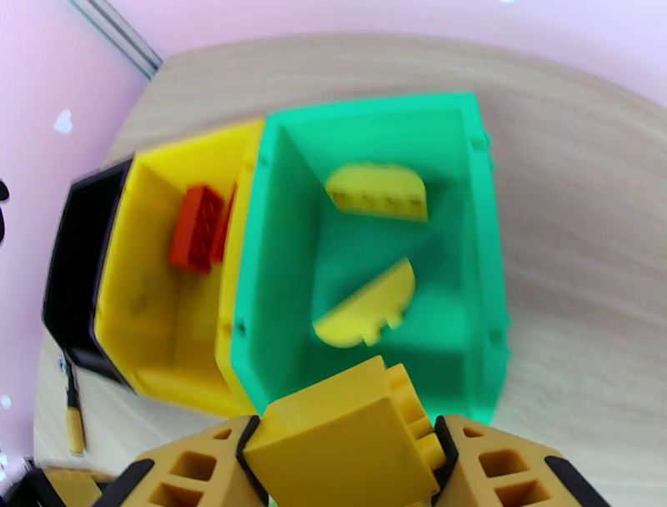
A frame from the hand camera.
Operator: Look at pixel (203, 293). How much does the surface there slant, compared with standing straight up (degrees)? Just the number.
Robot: 88
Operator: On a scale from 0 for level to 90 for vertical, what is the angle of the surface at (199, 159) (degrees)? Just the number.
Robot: 85
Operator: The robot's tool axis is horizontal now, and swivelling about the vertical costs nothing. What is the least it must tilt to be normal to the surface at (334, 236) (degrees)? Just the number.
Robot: 88
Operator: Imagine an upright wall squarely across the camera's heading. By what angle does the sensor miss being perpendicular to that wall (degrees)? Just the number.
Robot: 26
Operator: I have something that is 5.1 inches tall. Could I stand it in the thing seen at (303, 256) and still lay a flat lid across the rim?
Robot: no
